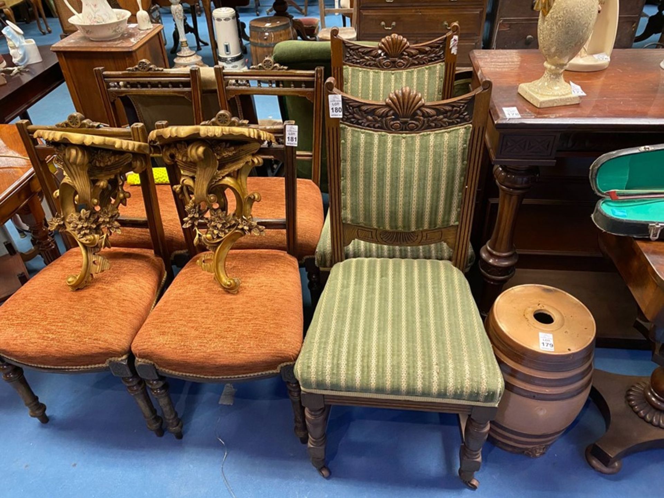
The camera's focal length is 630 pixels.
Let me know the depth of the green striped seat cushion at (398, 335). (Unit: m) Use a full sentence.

The green striped seat cushion at (398, 335) lies at roughly 1.54m from the camera.

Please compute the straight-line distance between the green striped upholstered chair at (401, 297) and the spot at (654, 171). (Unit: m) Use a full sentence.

The 3D distance between the green striped upholstered chair at (401, 297) and the spot at (654, 171) comes to 0.70m.

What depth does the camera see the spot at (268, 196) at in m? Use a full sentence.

In camera coordinates, the spot at (268, 196) has a depth of 2.12m.

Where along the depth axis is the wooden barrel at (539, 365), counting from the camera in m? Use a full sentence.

Seen from the camera, the wooden barrel at (539, 365) lies at a depth of 1.54m.

